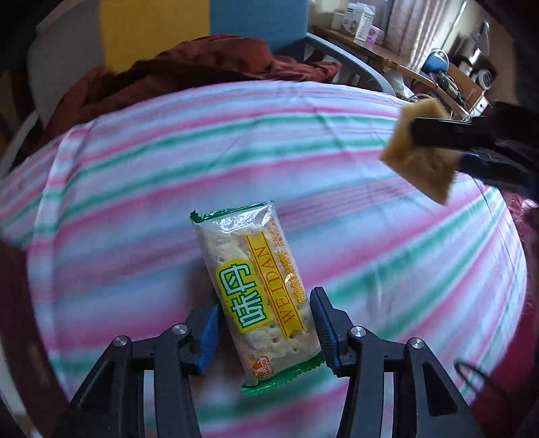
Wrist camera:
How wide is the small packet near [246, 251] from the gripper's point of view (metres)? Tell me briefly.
From the image, the width of the small packet near [246, 251] is estimated at 0.042 m.
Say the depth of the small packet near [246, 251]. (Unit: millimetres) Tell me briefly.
Looking through the camera, the small packet near [246, 251] is about 103 mm away.
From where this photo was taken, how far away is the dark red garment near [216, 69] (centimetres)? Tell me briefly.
The z-distance from the camera to the dark red garment near [216, 69] is 25.3 cm.
